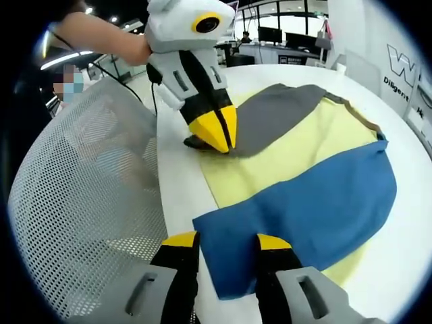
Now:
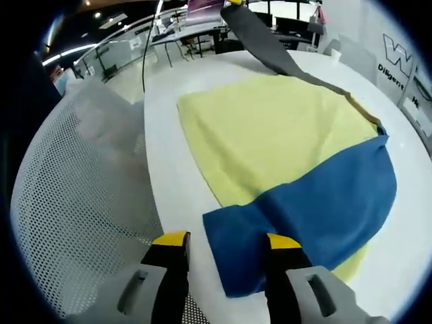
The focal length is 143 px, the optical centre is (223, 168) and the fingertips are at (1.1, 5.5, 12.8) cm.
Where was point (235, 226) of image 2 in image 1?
[228, 226]
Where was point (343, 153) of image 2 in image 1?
[340, 155]
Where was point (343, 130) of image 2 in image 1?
[341, 135]
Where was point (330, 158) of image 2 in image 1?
[326, 160]
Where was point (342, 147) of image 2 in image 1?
[339, 150]
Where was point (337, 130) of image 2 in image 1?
[335, 135]
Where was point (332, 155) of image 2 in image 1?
[328, 157]
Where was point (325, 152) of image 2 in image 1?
[321, 154]
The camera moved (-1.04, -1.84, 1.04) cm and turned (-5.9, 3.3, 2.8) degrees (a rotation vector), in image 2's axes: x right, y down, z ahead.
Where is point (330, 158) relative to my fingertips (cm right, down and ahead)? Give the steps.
In image 1: (326, 160)
Lens distortion: large, but it has little effect on this depth
Without the rotation = (326, 160) rotated by (5.9, -3.3, -2.8) degrees = (314, 141)
Shift in y = 141 - 158 = -17 px
Pixels from centre = 141 - 168 = -27 px
Depth = (focal length * move down - pixels from centre * move ahead) / shift = (143 * (-1.84) - (-27) * 1.04) / (-17) = (-263.12 - (-28.08)) / (-17) = -235.04 / (-17) = 13.8 cm
Right of the camera ≈ 12.9 cm
Down from the camera ≈ -1.2 cm
Offset = (right, down, depth) - fingertips = (12.9, -1.2, 13.8) - (1.1, 5.5, 12.8) = (11.8, -6.7, 1.0) cm
Between the fingers? no
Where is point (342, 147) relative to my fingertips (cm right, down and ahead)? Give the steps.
In image 1: (339, 150)
Lens distortion: large, but it has little effect on this depth
Without the rotation = (339, 150) rotated by (5.9, -3.3, -2.8) degrees = (327, 131)
Shift in y = 131 - 147 = -16 px
Pixels from centre = 131 - 168 = -37 px
Depth = (focal length * move down - pixels from centre * move ahead) / shift = (143 * (-1.84) - (-37) * 1.04) / (-16) = (-263.12 - (-38.48)) / (-16) = -224.64 / (-16) = 14.0 cm
Right of the camera ≈ 15.7 cm
Down from the camera ≈ -2.9 cm
Offset = (right, down, depth) - fingertips = (15.7, -2.9, 14.0) - (1.1, 5.5, 12.8) = (14.6, -8.4, 1.2) cm
Between the fingers? no
